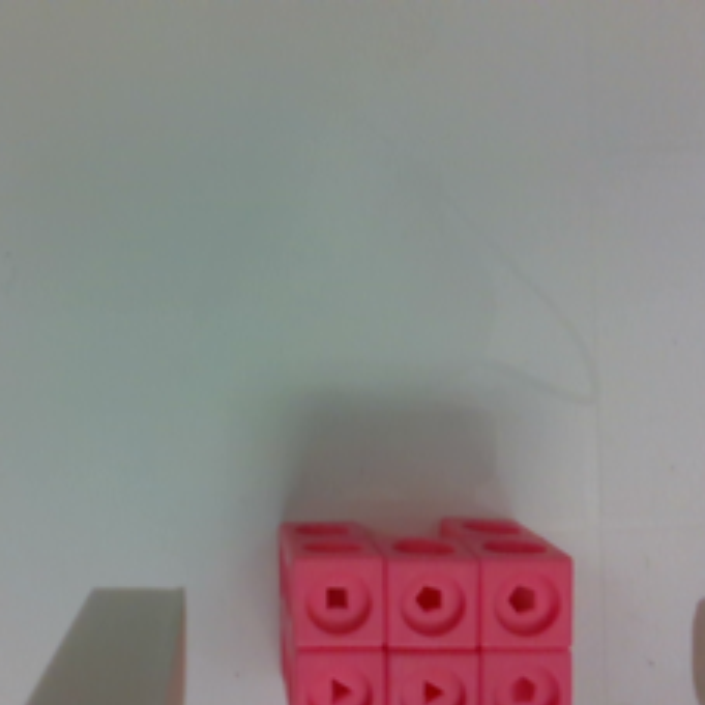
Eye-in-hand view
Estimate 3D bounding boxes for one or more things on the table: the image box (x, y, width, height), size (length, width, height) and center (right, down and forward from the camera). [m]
1. pink plastic cube block: [466, 537, 109, 112]; [0.021, 0.019, 0.037]; [0.033, 0.052, 0.225] m
2. pink plastic cube block: [376, 537, 102, 112]; [0.021, 0.019, 0.036]; [0.014, 0.052, 0.223] m
3. pink plastic cube block: [280, 525, 105, 124]; [0.021, 0.021, 0.035]; [-0.007, 0.052, 0.220] m

